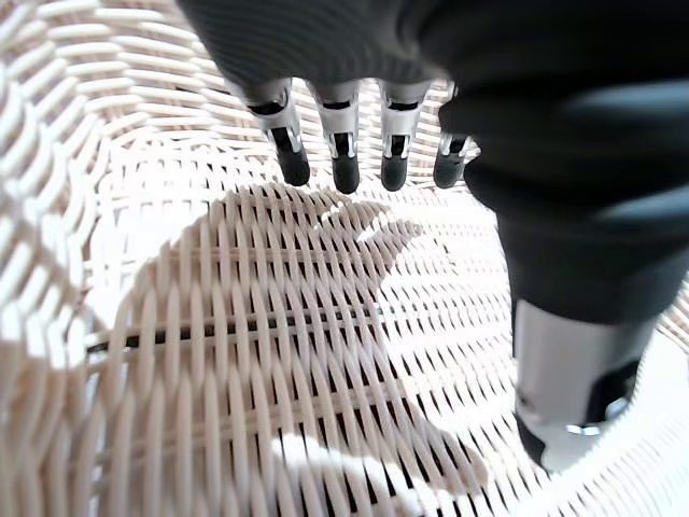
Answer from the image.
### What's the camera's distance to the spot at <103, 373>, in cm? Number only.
9.5

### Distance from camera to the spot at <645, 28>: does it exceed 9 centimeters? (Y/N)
N

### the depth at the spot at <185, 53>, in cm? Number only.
13.6

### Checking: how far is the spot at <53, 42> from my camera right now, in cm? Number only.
10.7

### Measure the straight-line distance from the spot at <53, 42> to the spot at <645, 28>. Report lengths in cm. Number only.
15.5

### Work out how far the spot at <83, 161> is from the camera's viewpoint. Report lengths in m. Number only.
0.123

